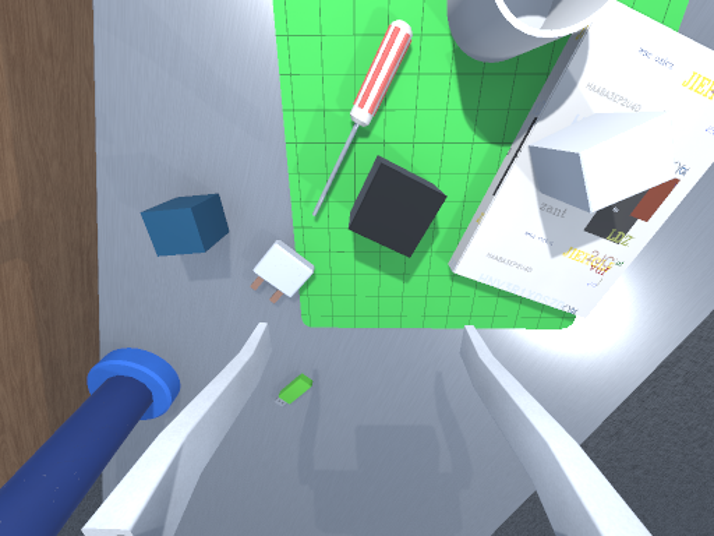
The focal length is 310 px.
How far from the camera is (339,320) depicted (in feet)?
1.057

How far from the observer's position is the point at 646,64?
209mm

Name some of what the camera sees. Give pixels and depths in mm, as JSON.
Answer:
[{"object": "book", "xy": [566, 237], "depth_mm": 262}, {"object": "block", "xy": [395, 207], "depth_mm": 219}, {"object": "screwdriver", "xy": [375, 85], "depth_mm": 218}, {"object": "plug", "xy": [282, 270], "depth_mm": 282}]

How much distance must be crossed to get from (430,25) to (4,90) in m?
0.568

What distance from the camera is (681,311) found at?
31.5 cm

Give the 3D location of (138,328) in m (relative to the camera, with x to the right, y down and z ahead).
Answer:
(-0.233, 0.065, 0.333)

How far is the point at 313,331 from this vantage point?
33.2cm

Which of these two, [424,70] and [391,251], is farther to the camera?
[391,251]

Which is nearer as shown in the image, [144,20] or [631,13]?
[631,13]

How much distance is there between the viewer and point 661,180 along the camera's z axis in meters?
0.182

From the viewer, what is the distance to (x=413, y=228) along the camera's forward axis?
22.5 centimetres

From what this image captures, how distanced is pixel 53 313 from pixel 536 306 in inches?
33.27

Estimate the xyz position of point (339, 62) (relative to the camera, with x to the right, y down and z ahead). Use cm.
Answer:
(-1.3, -14.9, 22.6)

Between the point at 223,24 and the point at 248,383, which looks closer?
the point at 248,383

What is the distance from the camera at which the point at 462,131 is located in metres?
0.245

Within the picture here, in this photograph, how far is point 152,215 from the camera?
0.749ft

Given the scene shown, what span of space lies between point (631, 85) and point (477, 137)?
10.1 centimetres

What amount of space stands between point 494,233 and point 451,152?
0.076 meters
